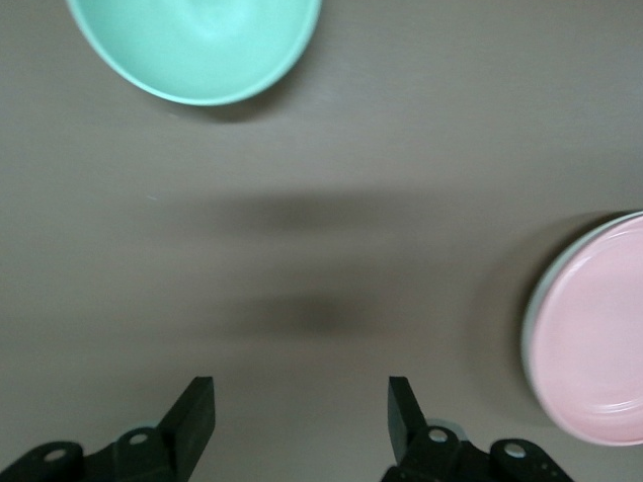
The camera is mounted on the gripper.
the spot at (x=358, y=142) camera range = 289 mm.
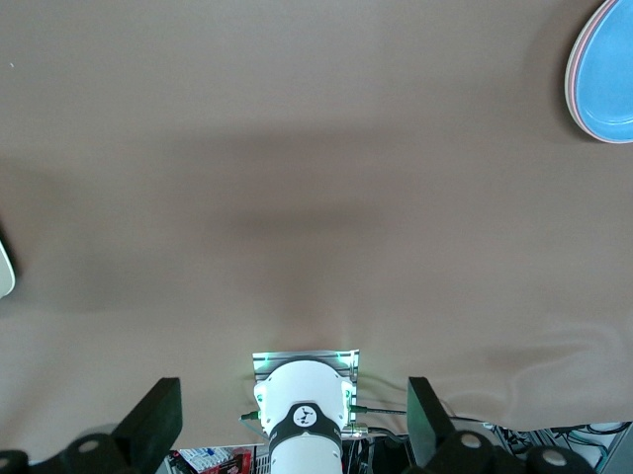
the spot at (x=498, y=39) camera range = 470 mm.
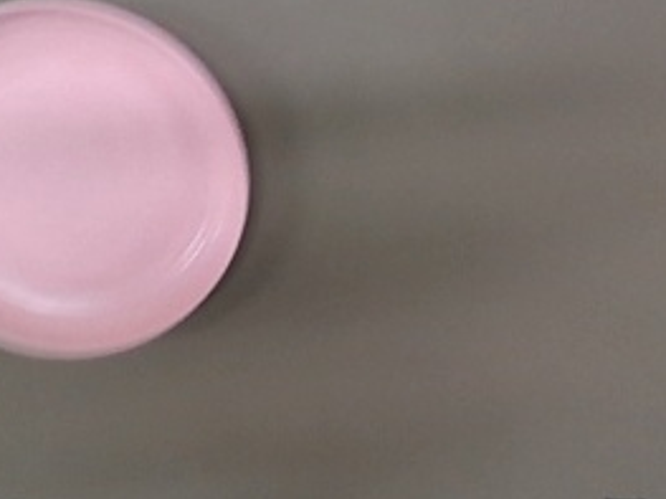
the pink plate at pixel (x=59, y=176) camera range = 552 mm.
